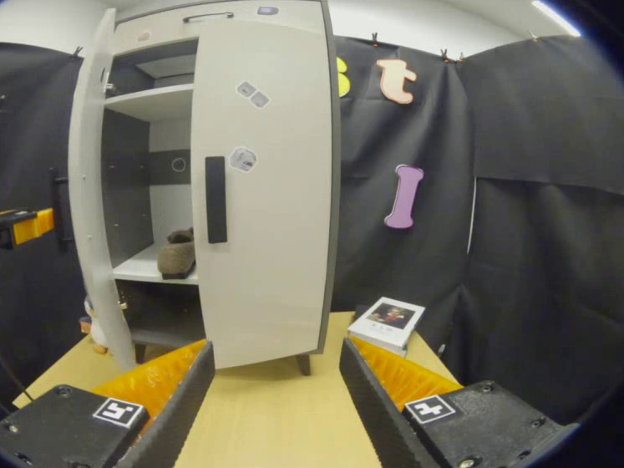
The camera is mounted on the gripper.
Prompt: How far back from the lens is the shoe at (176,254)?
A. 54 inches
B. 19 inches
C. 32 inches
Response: B

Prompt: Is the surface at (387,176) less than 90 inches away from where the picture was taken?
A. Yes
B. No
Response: A

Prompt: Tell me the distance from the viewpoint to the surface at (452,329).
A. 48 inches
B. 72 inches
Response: A

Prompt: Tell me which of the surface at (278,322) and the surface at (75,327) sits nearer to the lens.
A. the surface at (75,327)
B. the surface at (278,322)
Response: B

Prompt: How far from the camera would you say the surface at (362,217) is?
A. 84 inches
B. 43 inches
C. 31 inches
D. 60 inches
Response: B

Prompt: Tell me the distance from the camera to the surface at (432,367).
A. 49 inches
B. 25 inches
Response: B

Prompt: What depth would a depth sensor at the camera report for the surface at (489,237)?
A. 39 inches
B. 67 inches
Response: A

